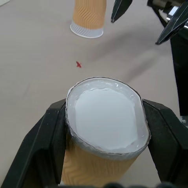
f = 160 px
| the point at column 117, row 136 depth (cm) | 8 |
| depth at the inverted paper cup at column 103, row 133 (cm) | 8 |
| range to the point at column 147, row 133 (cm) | 8 |
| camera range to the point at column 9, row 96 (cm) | 19 |
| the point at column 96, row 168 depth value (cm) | 8 |
